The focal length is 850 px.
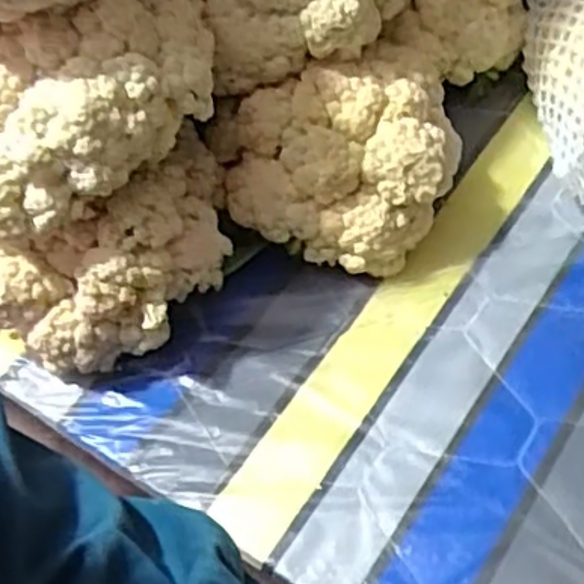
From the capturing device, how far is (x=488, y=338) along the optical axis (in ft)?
1.96

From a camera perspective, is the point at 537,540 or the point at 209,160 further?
the point at 209,160

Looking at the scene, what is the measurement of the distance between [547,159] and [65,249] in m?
0.38

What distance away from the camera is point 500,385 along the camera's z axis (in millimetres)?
573

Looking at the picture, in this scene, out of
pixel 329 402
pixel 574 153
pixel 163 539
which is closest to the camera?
pixel 163 539

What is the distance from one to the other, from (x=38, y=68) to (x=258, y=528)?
297 millimetres

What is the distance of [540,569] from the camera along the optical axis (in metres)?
0.51

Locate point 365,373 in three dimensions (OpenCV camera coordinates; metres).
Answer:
(0.051, 0.056, 0.582)

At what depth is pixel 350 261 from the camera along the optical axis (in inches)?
23.66

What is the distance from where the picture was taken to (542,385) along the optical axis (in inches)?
22.59

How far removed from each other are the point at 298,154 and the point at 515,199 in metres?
0.19

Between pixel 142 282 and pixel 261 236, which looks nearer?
pixel 142 282

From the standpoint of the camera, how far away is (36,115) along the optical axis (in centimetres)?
46.2

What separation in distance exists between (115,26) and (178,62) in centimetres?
4.1

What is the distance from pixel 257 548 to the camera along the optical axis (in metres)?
0.52

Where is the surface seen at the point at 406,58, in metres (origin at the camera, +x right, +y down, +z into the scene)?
(0.084, -0.170, 0.625)

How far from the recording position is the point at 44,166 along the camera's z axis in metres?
0.47

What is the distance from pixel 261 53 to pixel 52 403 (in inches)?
10.66

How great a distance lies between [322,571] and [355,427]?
3.87 inches

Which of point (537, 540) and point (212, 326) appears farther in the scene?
point (212, 326)

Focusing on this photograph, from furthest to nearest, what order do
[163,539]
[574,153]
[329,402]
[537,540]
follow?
1. [574,153]
2. [329,402]
3. [537,540]
4. [163,539]

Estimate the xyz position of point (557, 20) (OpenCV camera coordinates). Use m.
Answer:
(0.208, -0.212, 0.670)

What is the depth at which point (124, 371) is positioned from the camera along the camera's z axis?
0.58 meters
